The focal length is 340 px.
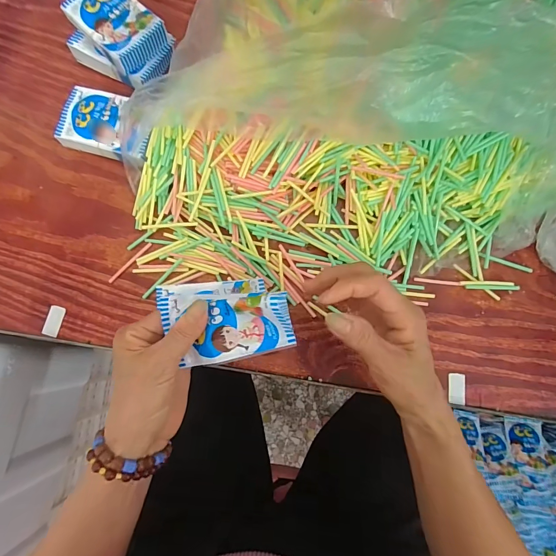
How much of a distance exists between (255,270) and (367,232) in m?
0.13

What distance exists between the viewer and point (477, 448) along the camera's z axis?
0.69m

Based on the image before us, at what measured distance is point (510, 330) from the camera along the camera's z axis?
37.3 cm

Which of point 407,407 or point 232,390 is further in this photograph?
point 232,390

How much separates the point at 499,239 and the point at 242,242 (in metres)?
0.28

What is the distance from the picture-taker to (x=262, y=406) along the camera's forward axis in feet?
3.08

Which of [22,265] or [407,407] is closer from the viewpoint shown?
[407,407]

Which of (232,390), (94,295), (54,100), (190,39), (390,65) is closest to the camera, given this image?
(390,65)

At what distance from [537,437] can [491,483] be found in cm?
13.3

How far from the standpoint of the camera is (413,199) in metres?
0.37

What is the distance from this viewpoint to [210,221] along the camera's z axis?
0.39m

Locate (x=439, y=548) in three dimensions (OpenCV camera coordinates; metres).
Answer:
(0.137, 0.229, 0.291)

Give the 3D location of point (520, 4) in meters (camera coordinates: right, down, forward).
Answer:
(0.183, -0.207, 0.259)

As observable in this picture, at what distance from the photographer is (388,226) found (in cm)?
37.4

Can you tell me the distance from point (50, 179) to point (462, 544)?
21.45 inches

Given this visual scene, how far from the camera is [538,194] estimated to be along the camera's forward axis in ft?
1.18

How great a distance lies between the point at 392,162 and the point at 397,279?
12.5 centimetres

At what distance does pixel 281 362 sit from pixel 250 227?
151 millimetres

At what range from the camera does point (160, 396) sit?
251mm

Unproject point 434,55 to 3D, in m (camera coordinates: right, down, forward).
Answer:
(0.118, -0.167, 0.257)

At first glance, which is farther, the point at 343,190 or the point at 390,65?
the point at 343,190

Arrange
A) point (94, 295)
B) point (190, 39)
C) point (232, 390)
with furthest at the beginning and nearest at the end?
point (232, 390), point (94, 295), point (190, 39)

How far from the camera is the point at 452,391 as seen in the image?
0.36 meters
